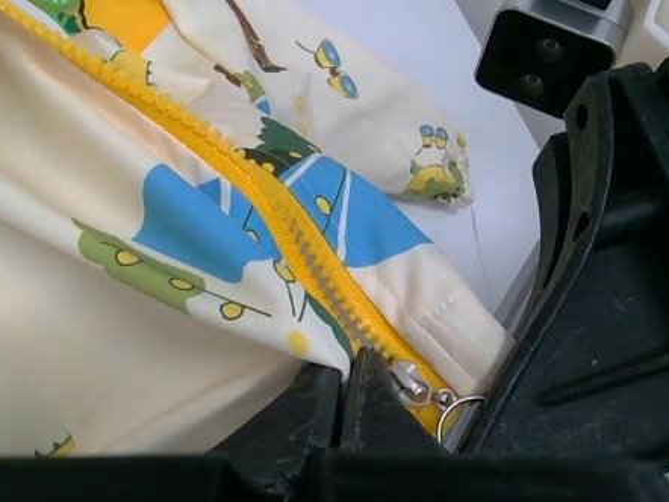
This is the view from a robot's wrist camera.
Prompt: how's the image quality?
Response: it's fairly well lit and clear enough to make out the zip teeth, though a bit soft and grainy.

Prompt: Camera distance of the yellow zip near column 239, row 177, in centimetres? Number only.
Response: 15.6

Prompt: The spot at pixel column 3, row 301 and the spot at pixel column 554, row 168: how much farther off is the second one, in centimetres? Number only.
Response: 2.6

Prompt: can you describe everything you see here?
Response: a cream garment with a colourful cartoon-style print in blue, green and yellow is spread over a pale surface, with a chunky yellow zip running diagonally across it. the zip has a silver slider with a metal ring on it, down near some black gripper parts. more black hardware fills the right side, with a silver and black device above it.

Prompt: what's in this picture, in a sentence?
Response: a close-up of cream printed fabric with a yellow zip, next to the black parts of a gripper.

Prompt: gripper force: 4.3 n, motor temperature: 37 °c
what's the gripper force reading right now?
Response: the gripper force is 4.3 n.

